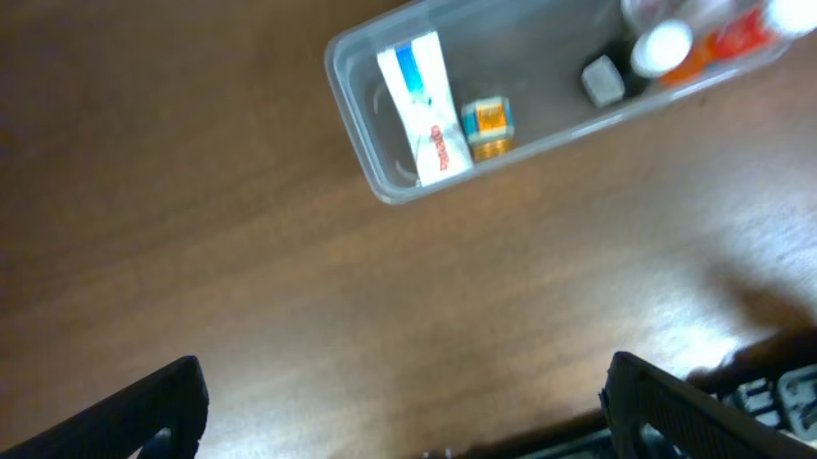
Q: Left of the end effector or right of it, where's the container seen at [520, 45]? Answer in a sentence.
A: Compared with the jaws, the container seen at [520, 45] is off to the right.
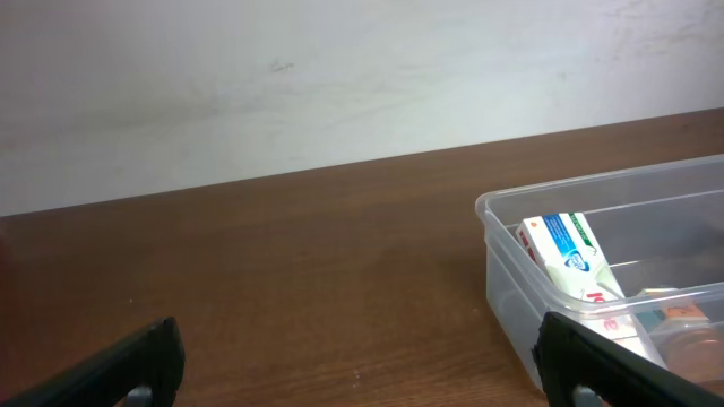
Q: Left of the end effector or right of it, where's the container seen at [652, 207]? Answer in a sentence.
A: Compared with the jaws, the container seen at [652, 207] is off to the right.
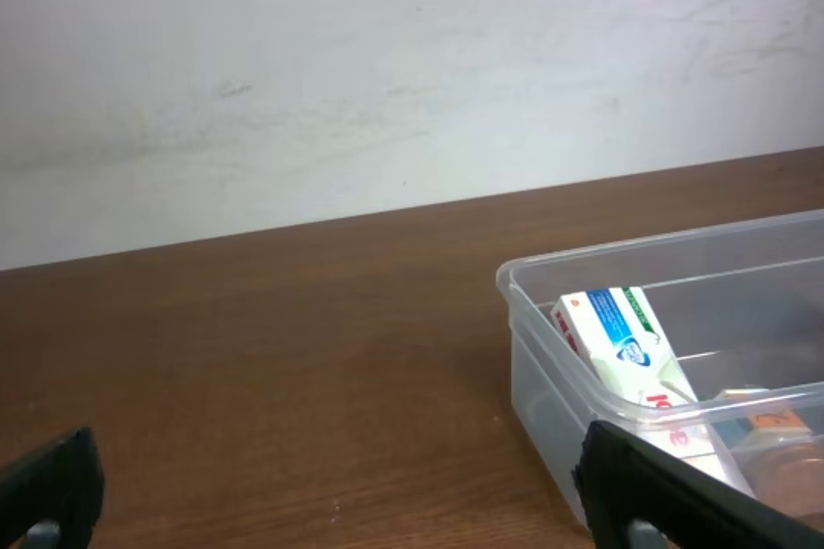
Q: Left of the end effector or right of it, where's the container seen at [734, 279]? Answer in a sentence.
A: Compared with the jaws, the container seen at [734, 279] is off to the right.
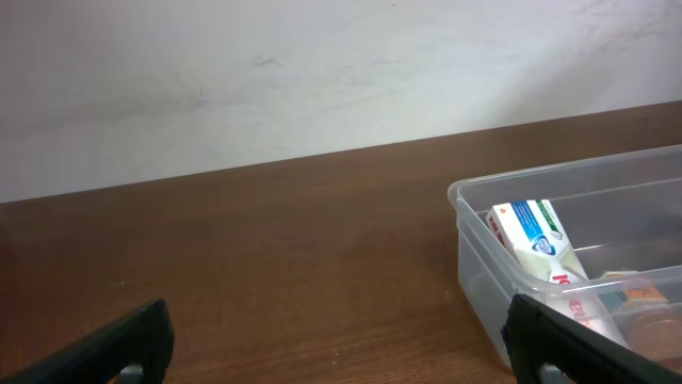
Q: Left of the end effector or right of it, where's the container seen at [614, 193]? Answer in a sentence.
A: Compared with the jaws, the container seen at [614, 193] is off to the right.
